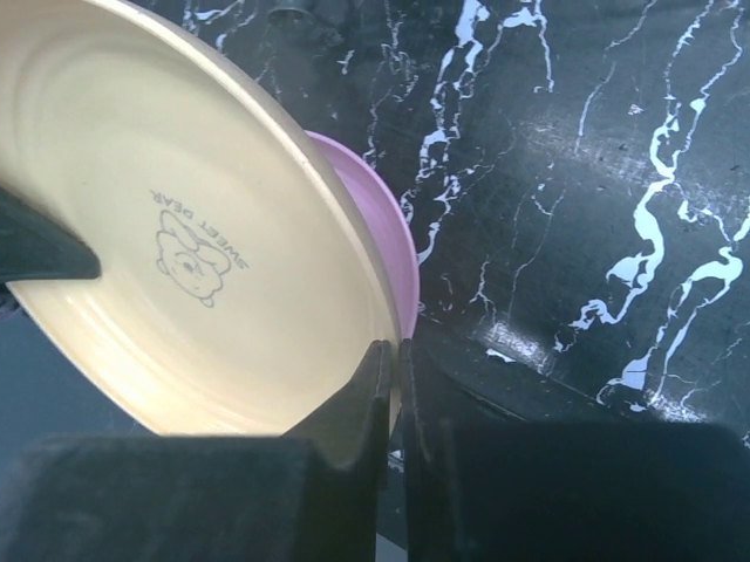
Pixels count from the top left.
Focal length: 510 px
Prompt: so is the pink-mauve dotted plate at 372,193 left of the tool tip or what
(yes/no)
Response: yes

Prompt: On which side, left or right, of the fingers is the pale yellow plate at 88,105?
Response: left

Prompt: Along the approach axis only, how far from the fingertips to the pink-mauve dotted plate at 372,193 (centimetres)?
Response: roughly 16.5 centimetres

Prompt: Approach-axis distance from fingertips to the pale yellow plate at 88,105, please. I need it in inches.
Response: roughly 3.0 inches

